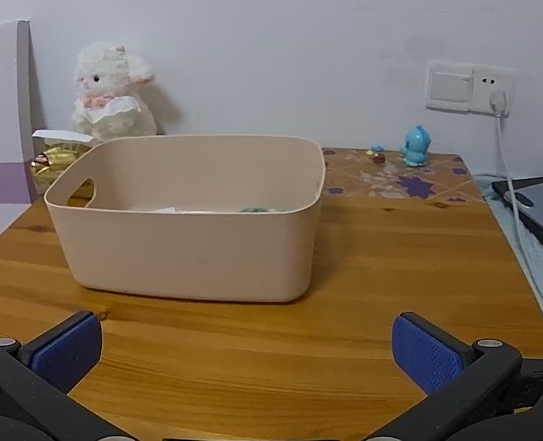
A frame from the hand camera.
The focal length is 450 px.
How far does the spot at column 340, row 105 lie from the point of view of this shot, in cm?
80.9 cm.

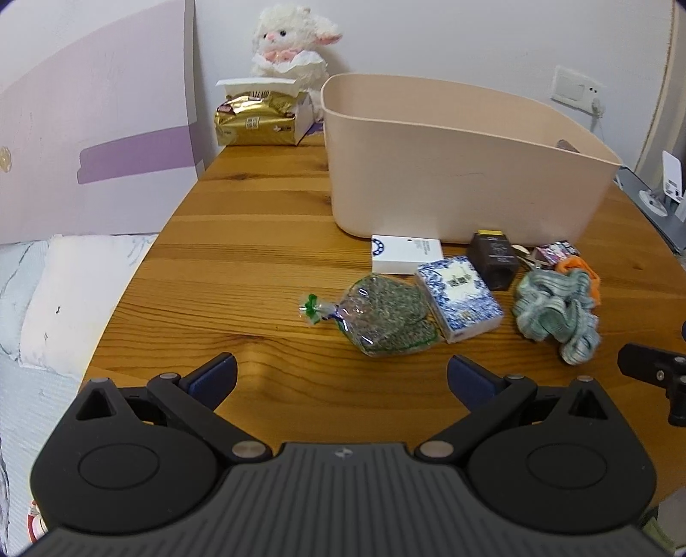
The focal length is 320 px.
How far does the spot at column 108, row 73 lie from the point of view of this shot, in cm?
43.6 cm.

